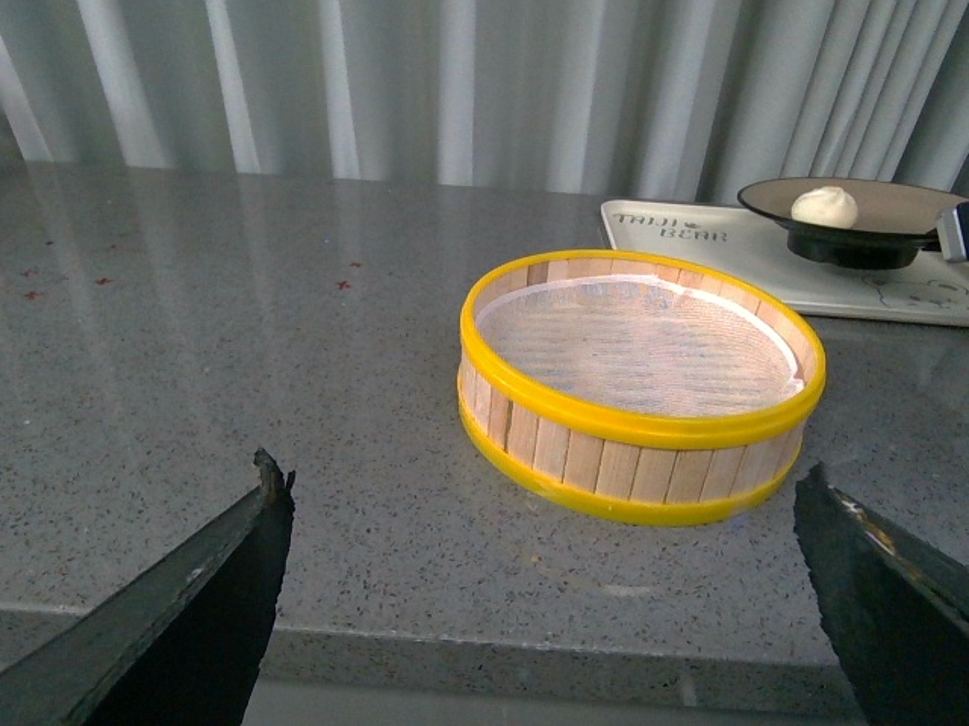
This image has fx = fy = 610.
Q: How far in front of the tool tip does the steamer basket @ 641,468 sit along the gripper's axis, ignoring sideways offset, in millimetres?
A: 155 millimetres.
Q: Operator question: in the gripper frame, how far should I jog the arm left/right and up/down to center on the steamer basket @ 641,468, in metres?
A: 0.068 metres right / 0.119 metres down.
